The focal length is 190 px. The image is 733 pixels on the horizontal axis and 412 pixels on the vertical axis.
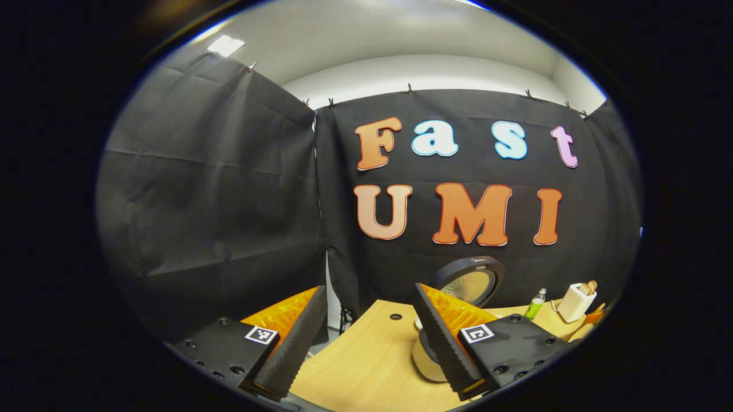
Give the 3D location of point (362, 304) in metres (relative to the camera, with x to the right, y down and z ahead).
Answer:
(-0.012, 0.770, 1.148)

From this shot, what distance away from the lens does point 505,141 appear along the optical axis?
0.656 meters

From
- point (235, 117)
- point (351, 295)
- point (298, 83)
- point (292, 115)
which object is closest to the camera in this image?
point (235, 117)

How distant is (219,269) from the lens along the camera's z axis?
46.1 centimetres

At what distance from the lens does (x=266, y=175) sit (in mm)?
739

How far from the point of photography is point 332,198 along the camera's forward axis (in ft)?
3.625

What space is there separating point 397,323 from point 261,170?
0.977m

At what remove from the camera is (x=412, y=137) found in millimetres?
873

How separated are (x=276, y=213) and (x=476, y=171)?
968mm

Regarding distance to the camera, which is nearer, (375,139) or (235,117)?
(235,117)

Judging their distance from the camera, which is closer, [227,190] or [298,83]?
[227,190]

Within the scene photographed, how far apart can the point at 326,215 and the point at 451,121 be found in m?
0.956

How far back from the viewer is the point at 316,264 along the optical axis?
1.025 meters

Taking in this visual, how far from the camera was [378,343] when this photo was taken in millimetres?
491

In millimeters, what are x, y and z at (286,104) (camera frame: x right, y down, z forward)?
(-457, -699, 838)

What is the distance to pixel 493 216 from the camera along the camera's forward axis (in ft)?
2.274

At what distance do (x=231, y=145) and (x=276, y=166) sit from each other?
278mm
